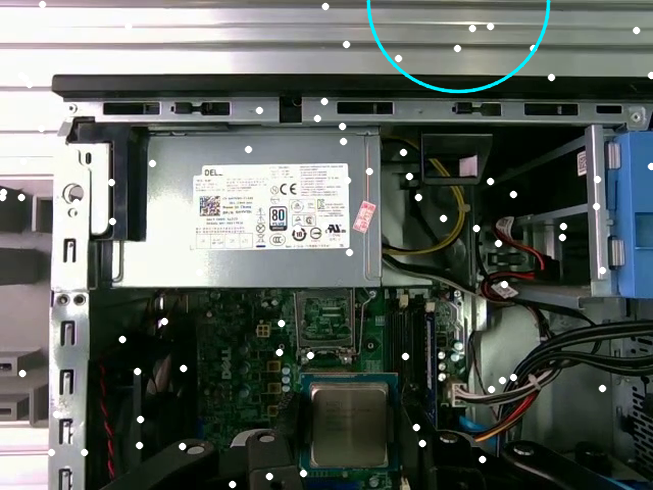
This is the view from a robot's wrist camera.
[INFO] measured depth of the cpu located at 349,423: 15 cm
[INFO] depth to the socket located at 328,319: 34 cm
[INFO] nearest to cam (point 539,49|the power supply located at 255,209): the power supply located at 255,209
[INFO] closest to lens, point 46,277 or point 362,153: point 362,153
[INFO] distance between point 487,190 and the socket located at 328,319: 17 cm
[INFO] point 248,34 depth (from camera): 37 cm
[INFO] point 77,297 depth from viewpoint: 19 cm
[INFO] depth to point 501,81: 19 cm
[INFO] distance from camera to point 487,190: 34 cm
